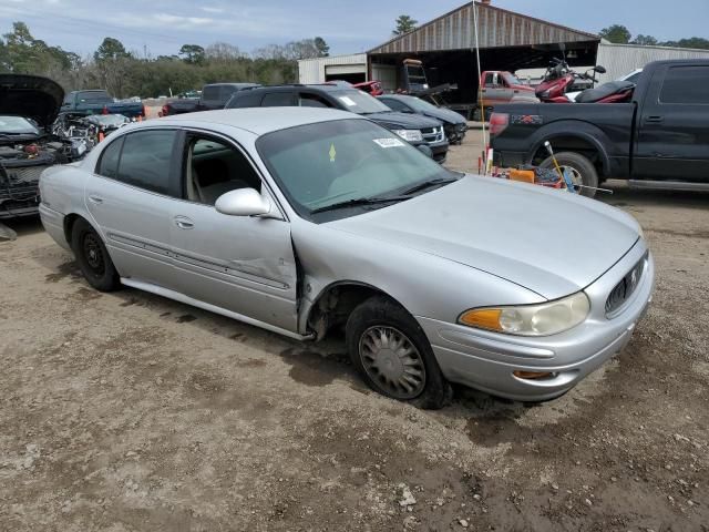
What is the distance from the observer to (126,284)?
185 inches

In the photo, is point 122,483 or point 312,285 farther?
point 312,285

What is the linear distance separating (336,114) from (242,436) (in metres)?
2.48

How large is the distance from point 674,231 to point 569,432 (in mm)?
4466

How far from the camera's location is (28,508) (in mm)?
2535

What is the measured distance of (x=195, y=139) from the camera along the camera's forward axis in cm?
395

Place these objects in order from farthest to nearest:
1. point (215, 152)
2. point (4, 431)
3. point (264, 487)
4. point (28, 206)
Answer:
1. point (28, 206)
2. point (215, 152)
3. point (4, 431)
4. point (264, 487)

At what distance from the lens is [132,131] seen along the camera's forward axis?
4.50 m

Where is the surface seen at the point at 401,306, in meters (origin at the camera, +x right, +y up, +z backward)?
(0.24, -0.21, -2.90)

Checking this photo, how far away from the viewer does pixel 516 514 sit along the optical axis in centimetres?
236

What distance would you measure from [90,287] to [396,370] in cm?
356

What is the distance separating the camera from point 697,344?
3654 mm

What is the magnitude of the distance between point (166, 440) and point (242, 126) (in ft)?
6.69

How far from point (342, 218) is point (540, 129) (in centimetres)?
515

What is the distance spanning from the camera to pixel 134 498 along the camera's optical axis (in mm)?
2564

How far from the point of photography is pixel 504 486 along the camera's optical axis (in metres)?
2.52

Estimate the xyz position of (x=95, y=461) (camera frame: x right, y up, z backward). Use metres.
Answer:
(-1.30, -0.98, -2.82)

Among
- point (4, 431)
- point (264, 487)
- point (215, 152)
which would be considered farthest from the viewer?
point (215, 152)

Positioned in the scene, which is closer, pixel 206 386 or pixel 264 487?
pixel 264 487

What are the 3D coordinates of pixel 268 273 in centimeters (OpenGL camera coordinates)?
(-52, -4, -341)

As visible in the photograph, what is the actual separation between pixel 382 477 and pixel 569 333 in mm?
1085

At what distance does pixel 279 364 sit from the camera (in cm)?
370

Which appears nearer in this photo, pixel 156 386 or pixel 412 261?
pixel 412 261
